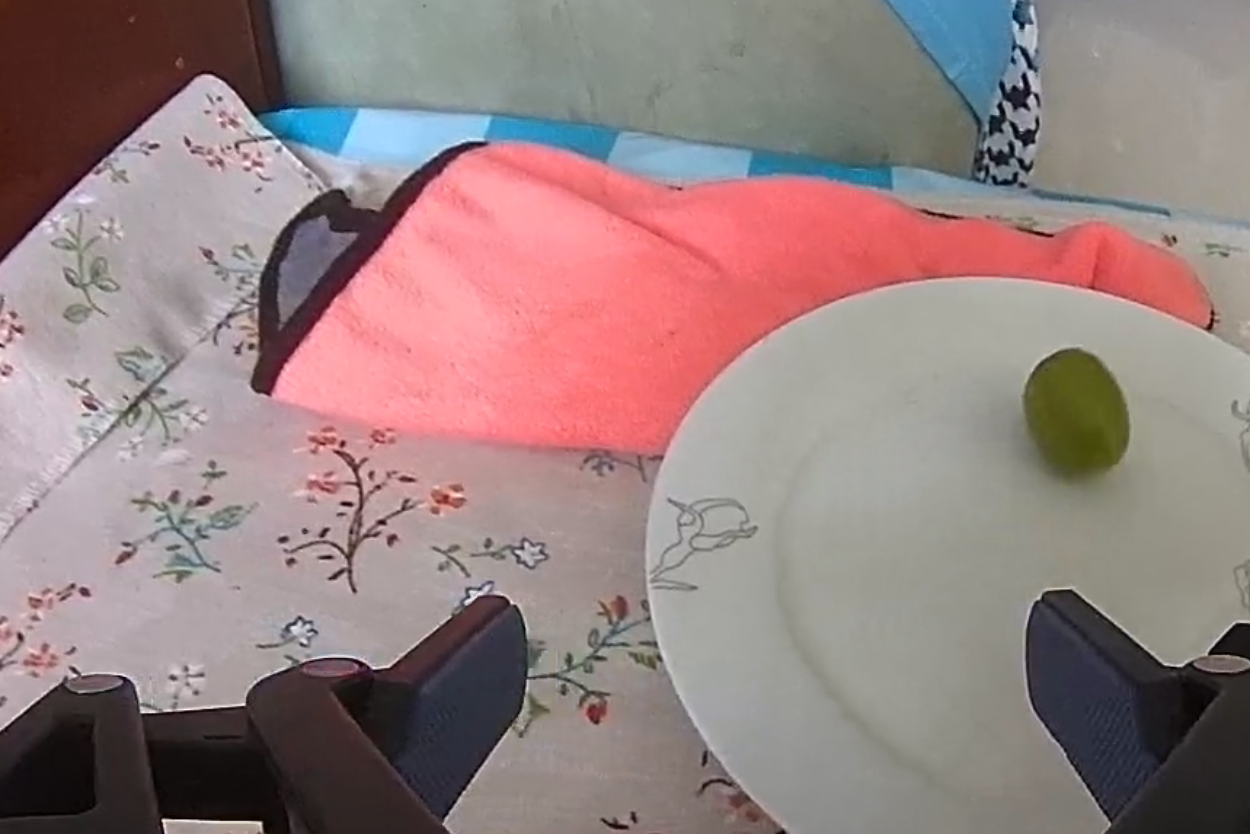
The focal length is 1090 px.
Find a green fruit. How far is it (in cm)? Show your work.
Position in the image: (1074, 406)
Endpoints: (1048, 356), (1105, 471)
Apparent size = sqrt((1105 - 1048)^2 + (471 - 356)^2) = 128 px
Physical size: about 3.5 cm
Depth = focal length * physical size / apparent size = 1090 * 3.5 / 128 = 29.8 cm
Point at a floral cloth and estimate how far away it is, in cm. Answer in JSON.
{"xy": [210, 539], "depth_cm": 25.9}
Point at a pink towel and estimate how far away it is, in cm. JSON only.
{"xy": [533, 296], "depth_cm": 30.5}
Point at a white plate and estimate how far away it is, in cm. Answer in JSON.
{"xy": [865, 526], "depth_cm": 27.1}
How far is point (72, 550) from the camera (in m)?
0.251
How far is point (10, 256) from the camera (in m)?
0.286
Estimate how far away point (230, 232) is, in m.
0.357
